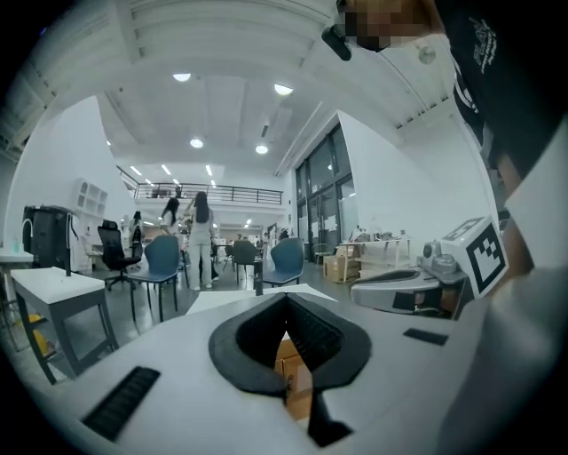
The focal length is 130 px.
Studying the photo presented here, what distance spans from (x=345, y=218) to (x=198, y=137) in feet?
20.554

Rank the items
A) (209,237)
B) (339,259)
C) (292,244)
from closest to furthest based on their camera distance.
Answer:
(292,244) < (209,237) < (339,259)

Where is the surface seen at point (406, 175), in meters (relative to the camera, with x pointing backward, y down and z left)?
(-1.786, -0.888, -2.119)

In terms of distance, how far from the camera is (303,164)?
5633 mm

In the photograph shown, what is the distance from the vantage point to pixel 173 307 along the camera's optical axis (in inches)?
42.63

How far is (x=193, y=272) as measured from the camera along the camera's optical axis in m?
1.806

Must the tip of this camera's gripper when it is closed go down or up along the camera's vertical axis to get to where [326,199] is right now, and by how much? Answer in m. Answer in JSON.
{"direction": "up", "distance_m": 0.954}

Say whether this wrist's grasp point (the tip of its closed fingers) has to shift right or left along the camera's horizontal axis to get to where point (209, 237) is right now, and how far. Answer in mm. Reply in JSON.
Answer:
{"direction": "left", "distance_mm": 1266}

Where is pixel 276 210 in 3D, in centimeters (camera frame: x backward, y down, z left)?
(-631.1, -76.5, 39.4)

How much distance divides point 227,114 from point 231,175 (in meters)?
2.864

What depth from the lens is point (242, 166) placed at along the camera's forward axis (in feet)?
20.382

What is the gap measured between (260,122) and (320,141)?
2.368m

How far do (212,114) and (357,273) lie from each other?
6348 mm

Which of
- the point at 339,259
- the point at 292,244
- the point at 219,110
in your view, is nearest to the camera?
the point at 292,244

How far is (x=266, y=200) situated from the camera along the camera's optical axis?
20.537 ft

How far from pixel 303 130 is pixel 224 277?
5291mm

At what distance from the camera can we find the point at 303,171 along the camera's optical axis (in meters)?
5.717

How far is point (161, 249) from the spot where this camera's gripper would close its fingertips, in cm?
170.3

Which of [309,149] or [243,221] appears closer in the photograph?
[309,149]

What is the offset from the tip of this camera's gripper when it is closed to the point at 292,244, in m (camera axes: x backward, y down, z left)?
(-1.420, 0.161, -0.081)

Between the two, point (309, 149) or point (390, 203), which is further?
point (309, 149)

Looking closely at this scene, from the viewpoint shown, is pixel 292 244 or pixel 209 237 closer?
pixel 292 244

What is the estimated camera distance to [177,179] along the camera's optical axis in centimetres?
544.9

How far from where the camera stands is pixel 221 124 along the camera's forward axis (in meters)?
4.021

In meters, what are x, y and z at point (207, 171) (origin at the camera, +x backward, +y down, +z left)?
(-5.651, -2.651, 3.719)

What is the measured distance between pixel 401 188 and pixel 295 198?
448.3cm

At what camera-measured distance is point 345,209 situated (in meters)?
3.589
